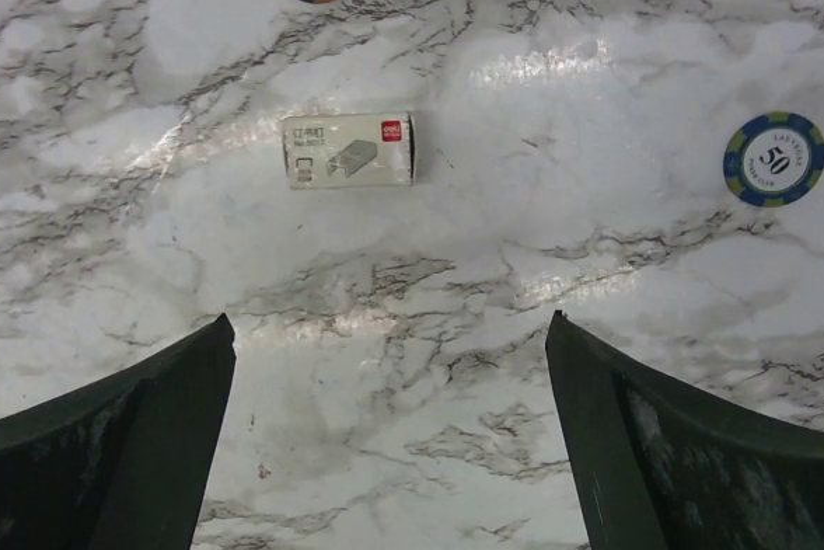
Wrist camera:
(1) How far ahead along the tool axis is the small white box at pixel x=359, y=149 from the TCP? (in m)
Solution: 0.106
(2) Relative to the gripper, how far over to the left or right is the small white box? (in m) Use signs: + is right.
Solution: -0.015
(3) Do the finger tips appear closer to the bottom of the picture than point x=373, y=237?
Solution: yes
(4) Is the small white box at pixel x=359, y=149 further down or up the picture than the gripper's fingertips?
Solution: up
